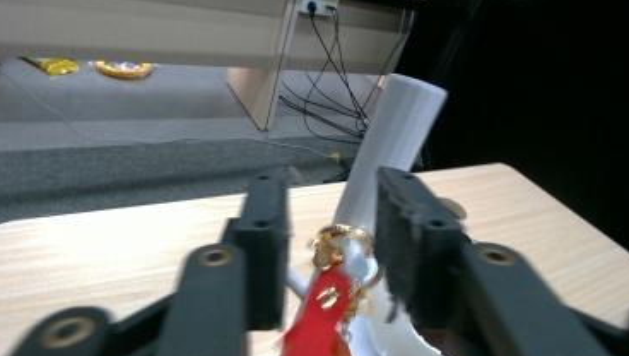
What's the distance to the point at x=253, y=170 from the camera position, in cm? roughly 158.9 cm
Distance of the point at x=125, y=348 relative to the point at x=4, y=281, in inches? roughly 12.7 in
